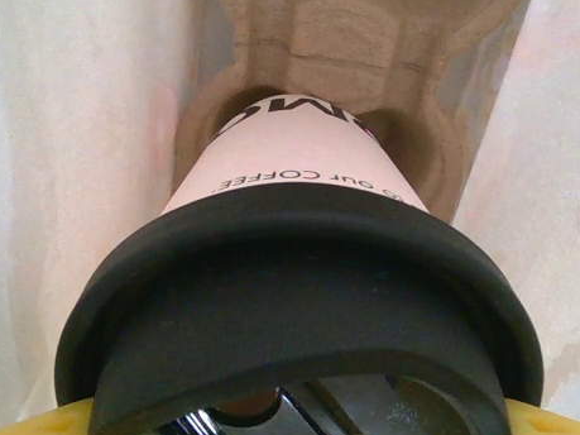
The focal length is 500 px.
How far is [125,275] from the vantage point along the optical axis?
0.081 metres

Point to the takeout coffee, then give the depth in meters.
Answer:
(305, 259), 0.076 meters

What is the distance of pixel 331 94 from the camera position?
0.183 metres

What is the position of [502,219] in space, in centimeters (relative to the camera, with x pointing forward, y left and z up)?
(22.3, -9.6, -0.1)

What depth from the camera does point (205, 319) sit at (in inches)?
2.79

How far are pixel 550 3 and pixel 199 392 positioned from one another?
186 millimetres

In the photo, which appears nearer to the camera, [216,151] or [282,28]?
[216,151]

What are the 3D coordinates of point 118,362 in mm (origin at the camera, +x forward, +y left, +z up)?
(76, 27, -22)

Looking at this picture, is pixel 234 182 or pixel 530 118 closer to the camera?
pixel 234 182

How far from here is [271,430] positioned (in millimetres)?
77

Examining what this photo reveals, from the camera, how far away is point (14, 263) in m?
0.245

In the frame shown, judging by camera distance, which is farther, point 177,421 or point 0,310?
point 0,310

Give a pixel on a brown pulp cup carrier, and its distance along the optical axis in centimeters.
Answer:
[368, 19], 17.0 centimeters

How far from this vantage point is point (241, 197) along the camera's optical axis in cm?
7.9

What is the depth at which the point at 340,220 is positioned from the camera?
0.250 ft

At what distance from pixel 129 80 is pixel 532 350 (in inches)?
6.77

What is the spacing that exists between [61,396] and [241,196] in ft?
0.177

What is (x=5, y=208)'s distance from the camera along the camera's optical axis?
230mm

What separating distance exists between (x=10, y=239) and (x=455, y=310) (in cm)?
22.6
